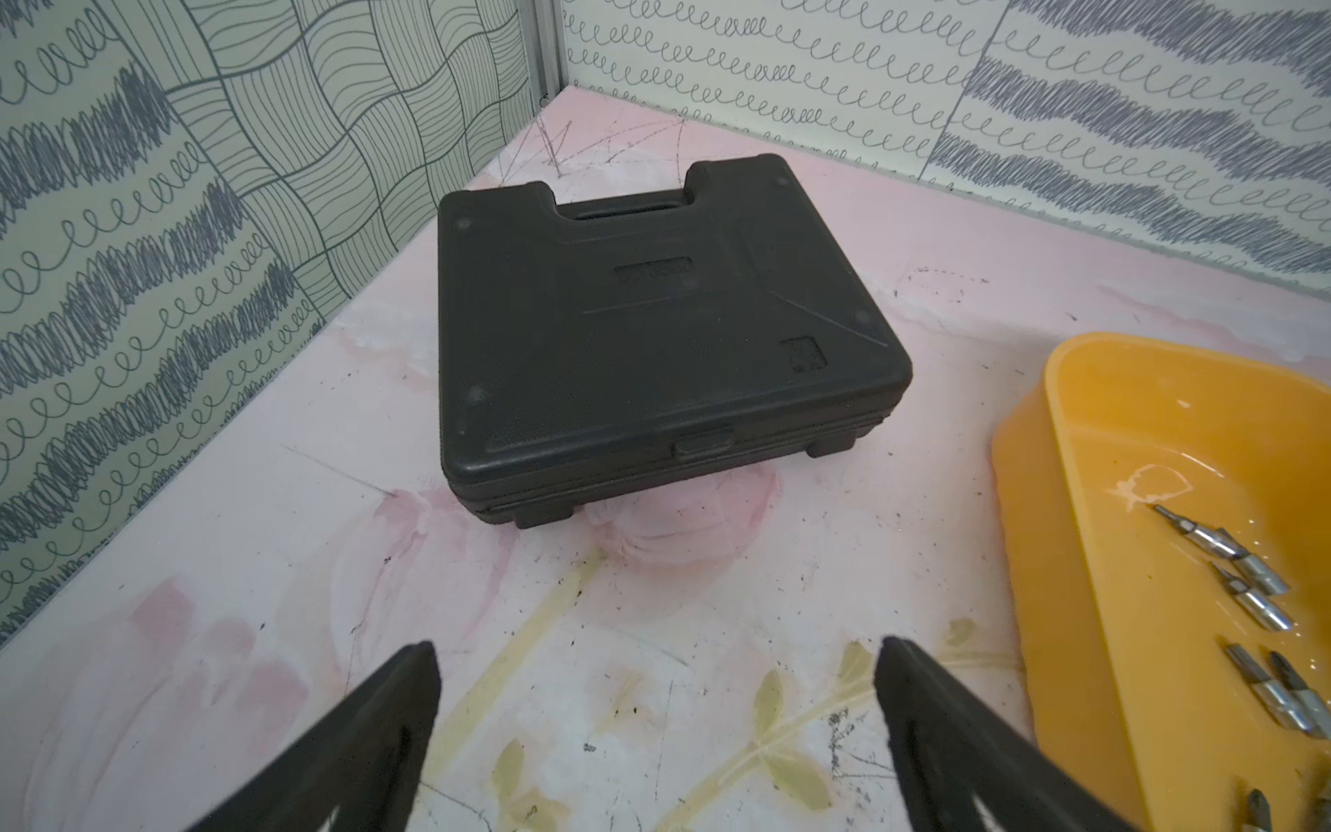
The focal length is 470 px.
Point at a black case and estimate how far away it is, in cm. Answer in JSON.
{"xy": [667, 339], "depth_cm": 22.9}
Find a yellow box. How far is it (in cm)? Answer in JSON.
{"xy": [1189, 428], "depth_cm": 26.4}
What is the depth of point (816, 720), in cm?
20.6
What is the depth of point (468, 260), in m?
0.252
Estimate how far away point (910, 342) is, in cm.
32.0
